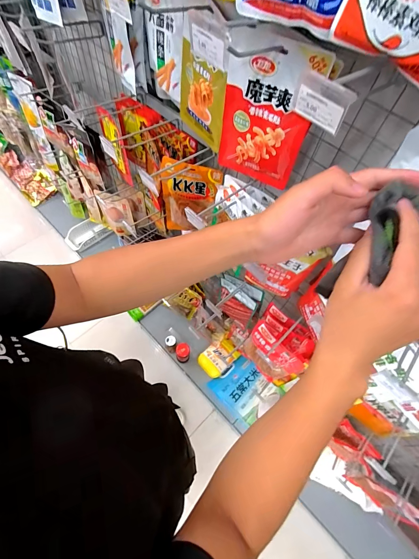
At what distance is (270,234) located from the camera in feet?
0.886

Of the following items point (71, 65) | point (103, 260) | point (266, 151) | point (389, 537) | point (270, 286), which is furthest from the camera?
point (389, 537)

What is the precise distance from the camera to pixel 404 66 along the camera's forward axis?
28.4 cm

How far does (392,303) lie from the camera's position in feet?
0.728

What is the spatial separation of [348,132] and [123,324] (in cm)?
134.0

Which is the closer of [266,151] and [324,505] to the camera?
[266,151]

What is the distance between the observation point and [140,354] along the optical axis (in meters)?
1.481

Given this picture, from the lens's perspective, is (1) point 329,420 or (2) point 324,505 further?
(2) point 324,505

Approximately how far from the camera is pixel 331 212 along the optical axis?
0.938 ft

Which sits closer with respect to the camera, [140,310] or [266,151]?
[266,151]

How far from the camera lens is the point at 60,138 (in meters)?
1.152

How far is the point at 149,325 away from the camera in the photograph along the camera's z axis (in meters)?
1.528

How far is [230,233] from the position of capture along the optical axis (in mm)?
295

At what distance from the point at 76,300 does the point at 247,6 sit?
43.2 centimetres

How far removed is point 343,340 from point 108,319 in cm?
146.6

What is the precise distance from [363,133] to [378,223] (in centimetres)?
45.4

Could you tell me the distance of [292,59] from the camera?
17.51 inches

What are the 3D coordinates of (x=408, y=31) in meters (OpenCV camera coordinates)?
(0.188, -0.234, 0.264)

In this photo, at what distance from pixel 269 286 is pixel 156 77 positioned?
2.016 feet

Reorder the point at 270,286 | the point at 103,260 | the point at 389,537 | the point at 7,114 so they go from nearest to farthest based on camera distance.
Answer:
1. the point at 103,260
2. the point at 270,286
3. the point at 389,537
4. the point at 7,114

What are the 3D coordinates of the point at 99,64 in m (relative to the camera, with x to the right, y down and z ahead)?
(-0.418, -0.814, 1.055)

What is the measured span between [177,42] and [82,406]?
0.747 m

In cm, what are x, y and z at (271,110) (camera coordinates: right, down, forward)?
(11.5, -31.1, 51.5)
